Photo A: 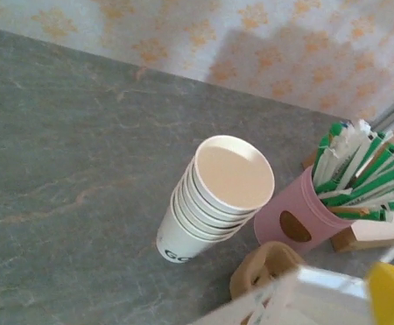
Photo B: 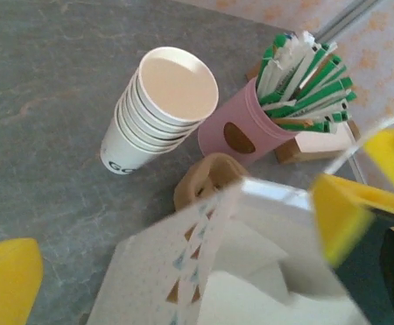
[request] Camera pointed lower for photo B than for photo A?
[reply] yes
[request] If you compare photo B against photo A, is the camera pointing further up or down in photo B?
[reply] down
